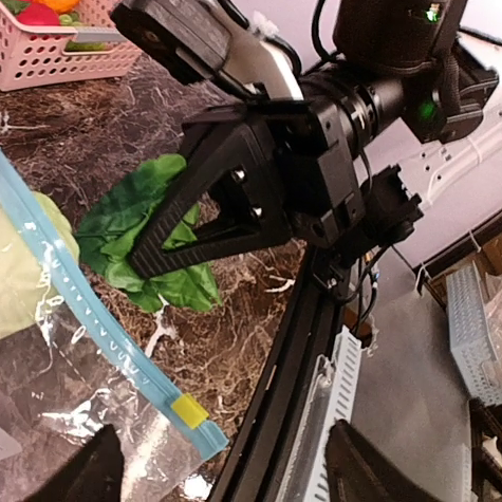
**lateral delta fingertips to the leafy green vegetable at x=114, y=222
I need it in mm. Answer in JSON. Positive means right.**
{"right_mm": -49}

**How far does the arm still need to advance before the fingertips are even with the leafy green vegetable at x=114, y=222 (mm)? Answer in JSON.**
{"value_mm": 87}

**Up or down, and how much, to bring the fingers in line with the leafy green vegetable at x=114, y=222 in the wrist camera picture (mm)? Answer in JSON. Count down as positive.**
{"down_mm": -34}

